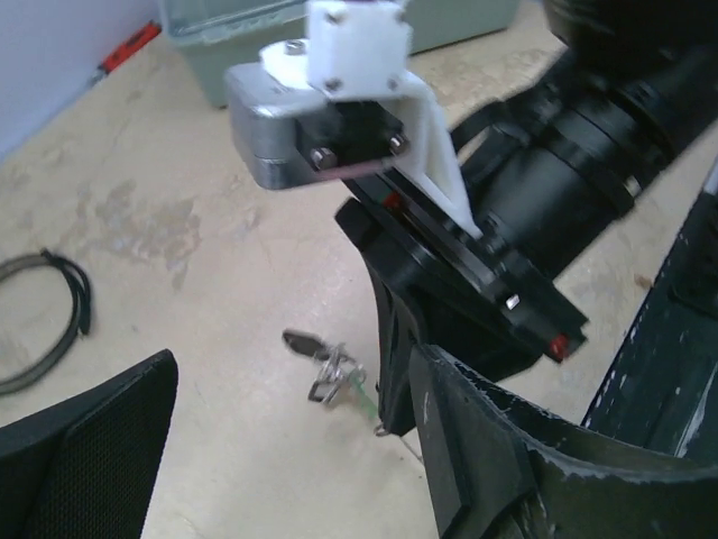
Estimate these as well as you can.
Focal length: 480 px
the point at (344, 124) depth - 117 millimeters
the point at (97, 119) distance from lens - 605 millimeters
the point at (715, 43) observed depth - 142 millimeters
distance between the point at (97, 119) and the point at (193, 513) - 502 millimeters
